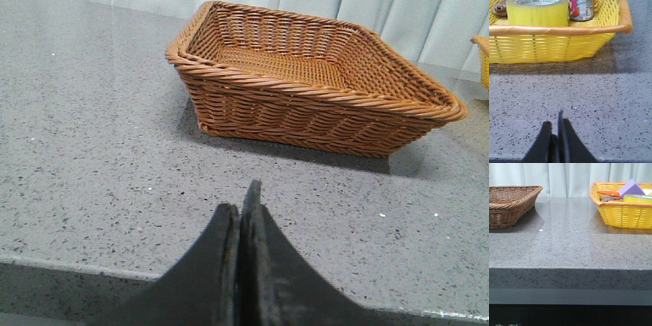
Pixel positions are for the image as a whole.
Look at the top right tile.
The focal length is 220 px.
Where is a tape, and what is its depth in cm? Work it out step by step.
Pixel: (538, 10)
Edges: (506, 10), (568, 10)
Size in the image = 568 − 506 = 62 px
Real size ≈ 10.6 cm
Distance = focal length × real size / size in the image = 220 × 10.6 / 62 = 37.6 cm
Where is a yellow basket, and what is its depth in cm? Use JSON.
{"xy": [523, 42], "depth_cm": 26.9}
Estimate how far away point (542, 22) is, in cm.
36.0
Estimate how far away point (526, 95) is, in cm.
25.3
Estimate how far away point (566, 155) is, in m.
0.08
